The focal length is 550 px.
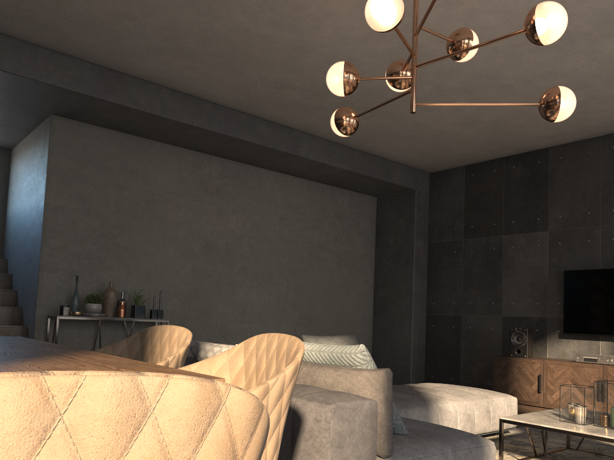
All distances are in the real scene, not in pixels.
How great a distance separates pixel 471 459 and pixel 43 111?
16.1ft

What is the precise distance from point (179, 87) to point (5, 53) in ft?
4.88

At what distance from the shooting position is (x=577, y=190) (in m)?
6.32

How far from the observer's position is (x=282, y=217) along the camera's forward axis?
7.12 m

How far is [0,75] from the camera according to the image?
4586 millimetres

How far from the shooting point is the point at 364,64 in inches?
189

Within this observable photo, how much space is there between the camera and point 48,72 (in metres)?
4.73

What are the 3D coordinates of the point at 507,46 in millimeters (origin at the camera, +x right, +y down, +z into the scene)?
(1557, -1416, 4406)

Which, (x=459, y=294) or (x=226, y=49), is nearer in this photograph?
(x=226, y=49)

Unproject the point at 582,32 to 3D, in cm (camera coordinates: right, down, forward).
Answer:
(201, -144, 416)

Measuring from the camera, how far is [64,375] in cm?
36

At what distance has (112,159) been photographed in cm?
576

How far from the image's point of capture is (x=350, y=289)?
7788 mm

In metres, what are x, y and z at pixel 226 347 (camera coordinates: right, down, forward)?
(-0.43, 0.63, 2.91)

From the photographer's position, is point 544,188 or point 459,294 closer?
point 544,188

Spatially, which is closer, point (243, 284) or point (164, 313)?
point (164, 313)

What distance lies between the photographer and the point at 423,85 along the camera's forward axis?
5.16 m

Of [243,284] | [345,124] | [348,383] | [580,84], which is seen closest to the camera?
[348,383]

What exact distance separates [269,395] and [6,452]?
93 centimetres

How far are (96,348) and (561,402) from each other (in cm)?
425

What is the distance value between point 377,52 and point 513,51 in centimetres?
106

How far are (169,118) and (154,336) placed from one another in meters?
3.73

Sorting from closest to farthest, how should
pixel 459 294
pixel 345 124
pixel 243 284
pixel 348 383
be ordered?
1. pixel 348 383
2. pixel 345 124
3. pixel 243 284
4. pixel 459 294
